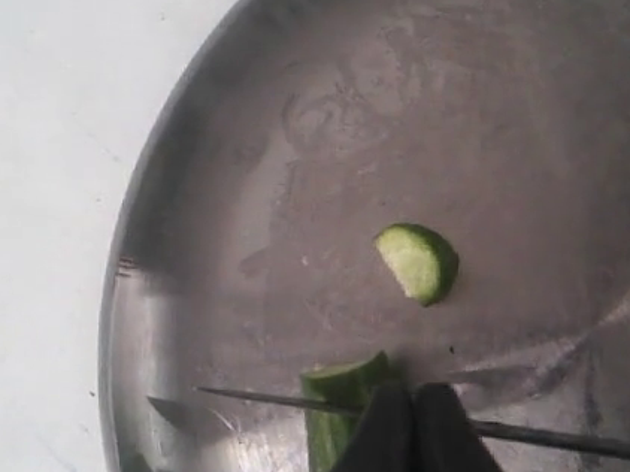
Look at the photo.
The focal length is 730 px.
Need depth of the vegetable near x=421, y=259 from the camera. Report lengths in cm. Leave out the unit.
19.5
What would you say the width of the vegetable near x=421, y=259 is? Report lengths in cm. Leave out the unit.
1.7
